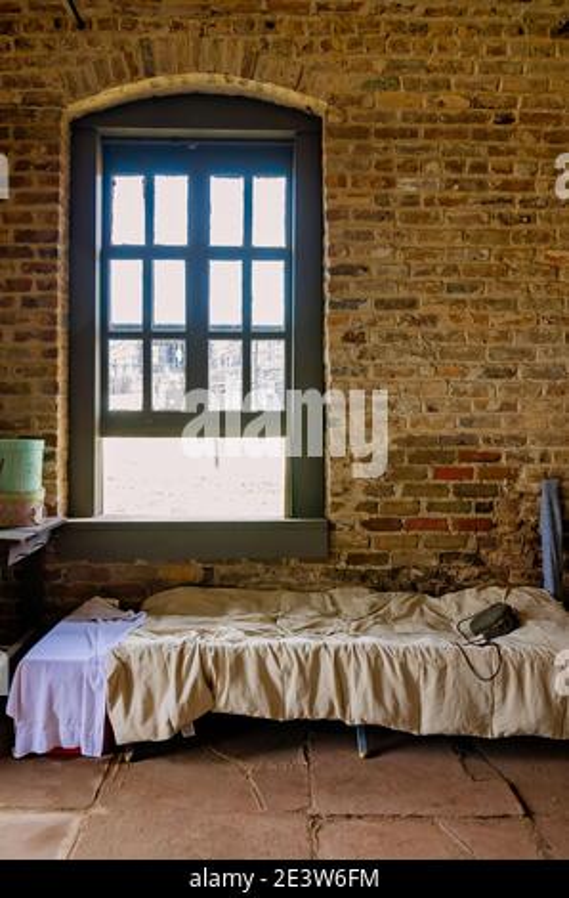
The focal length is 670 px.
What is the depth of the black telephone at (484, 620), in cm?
300.8
